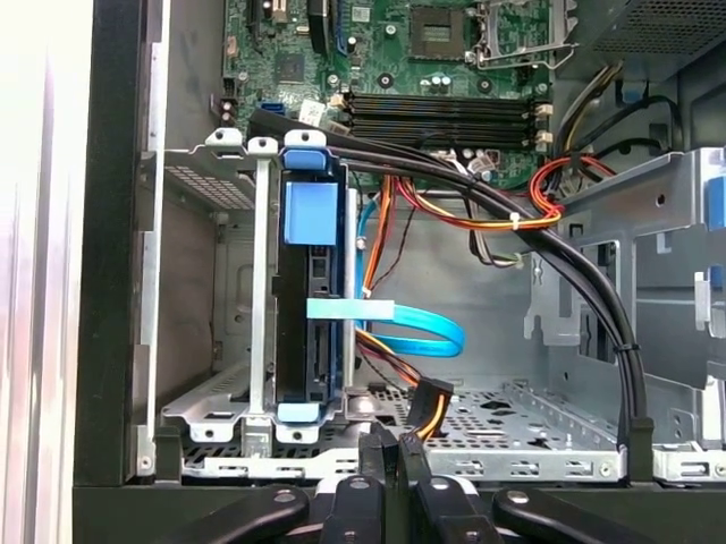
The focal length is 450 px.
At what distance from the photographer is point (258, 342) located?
18.8 cm

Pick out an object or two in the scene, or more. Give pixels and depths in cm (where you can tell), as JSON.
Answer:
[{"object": "motherboard", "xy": [454, 69], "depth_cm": 33.5}, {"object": "blue cable", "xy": [425, 329]}, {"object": "drive cage", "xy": [214, 409], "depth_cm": 20.5}]

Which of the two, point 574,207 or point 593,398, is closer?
point 593,398

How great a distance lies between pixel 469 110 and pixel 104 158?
0.250 m

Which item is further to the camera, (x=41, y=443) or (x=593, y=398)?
(x=41, y=443)

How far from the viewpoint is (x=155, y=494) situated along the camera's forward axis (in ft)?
0.544

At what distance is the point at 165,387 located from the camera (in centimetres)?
22.7

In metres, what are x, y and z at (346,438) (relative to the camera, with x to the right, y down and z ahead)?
(-0.007, 0.072, 0.201)

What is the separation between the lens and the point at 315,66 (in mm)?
332

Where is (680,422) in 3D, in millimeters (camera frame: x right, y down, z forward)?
(142, 65, 199)

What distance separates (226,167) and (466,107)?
0.197 meters

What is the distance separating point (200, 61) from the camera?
0.287m

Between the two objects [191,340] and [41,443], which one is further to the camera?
[41,443]

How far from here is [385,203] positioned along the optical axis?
11.01 inches

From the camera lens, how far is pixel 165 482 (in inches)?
6.69

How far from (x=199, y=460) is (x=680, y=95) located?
1.358 feet

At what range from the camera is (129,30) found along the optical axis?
0.172 meters

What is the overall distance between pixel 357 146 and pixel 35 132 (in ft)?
0.866
